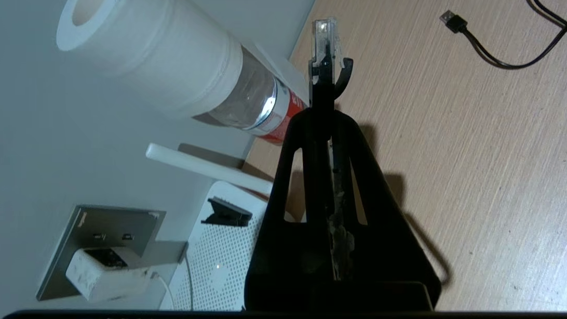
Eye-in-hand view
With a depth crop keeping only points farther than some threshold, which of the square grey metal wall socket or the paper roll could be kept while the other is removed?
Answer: the square grey metal wall socket
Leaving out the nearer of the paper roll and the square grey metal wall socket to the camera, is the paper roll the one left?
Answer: no
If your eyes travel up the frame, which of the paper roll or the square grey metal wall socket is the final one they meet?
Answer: the paper roll
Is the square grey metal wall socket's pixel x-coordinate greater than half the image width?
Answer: no
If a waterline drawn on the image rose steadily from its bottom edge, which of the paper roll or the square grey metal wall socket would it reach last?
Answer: the paper roll
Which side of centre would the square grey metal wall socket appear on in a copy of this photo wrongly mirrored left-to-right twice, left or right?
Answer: left
